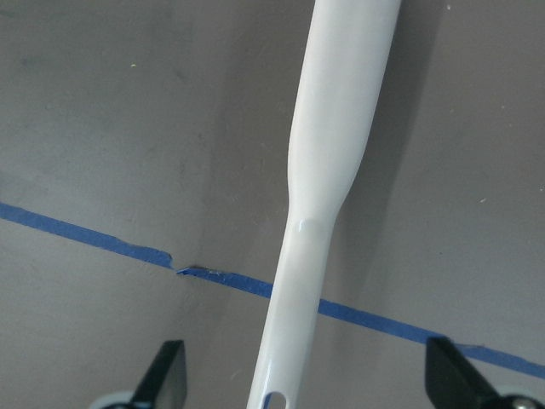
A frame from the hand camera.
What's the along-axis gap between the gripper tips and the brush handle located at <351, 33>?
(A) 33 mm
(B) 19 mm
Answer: A
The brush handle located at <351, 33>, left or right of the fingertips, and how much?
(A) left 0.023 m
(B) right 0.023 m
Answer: B
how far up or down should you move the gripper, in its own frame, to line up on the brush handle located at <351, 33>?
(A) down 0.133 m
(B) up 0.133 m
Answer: B
